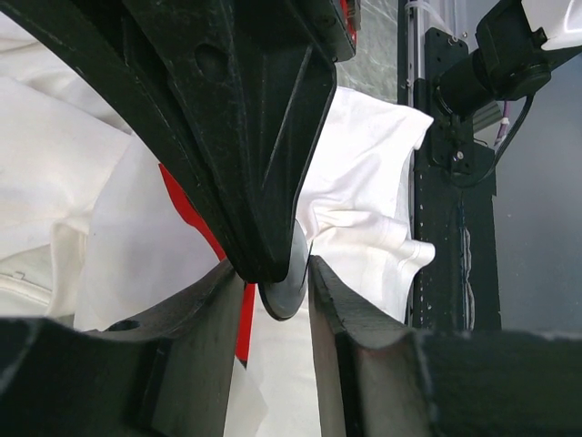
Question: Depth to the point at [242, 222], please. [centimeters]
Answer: Approximately 10.6 centimeters.

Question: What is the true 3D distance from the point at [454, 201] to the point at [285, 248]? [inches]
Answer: Approximately 14.2 inches.

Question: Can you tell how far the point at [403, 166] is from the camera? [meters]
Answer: Approximately 0.411 meters.

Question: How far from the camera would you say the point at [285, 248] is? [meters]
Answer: Approximately 0.125 meters.

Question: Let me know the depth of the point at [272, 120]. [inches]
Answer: Approximately 4.3 inches.

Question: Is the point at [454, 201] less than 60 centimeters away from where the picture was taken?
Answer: Yes.

